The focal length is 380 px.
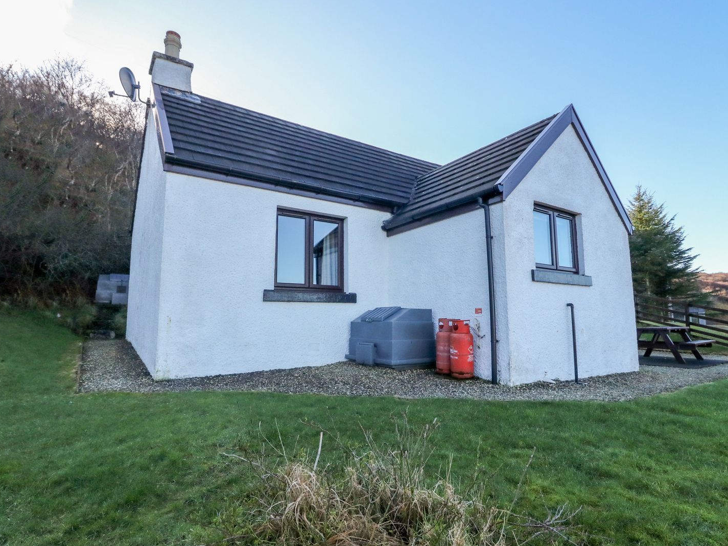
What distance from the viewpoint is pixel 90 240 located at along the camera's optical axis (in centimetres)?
1304

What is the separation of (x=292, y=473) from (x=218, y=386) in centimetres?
455

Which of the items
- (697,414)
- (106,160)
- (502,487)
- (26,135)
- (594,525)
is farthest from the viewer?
(106,160)

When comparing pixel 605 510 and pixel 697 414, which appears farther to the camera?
pixel 697 414

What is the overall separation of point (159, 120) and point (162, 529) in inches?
306

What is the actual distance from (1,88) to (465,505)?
864 inches

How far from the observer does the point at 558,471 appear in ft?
9.72

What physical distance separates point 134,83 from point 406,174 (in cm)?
816

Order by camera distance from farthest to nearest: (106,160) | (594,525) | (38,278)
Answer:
(106,160), (38,278), (594,525)

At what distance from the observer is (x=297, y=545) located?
1749 millimetres

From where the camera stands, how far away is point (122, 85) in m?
10.6

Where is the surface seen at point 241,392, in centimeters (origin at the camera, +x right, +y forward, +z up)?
(-183, 556, -179)

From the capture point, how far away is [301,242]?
8.33 metres

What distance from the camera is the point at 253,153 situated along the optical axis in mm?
8174

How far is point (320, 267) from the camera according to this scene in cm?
858

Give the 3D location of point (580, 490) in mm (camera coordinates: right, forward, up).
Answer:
(1516, 2626, -1523)

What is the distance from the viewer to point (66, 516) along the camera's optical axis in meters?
2.40

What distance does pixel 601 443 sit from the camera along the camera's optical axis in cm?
359

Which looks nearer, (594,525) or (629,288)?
(594,525)

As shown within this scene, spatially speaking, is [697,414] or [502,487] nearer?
[502,487]

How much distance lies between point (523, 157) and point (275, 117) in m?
6.81

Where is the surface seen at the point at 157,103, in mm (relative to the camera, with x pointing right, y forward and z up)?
(-4519, 8184, 3706)

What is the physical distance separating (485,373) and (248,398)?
413cm
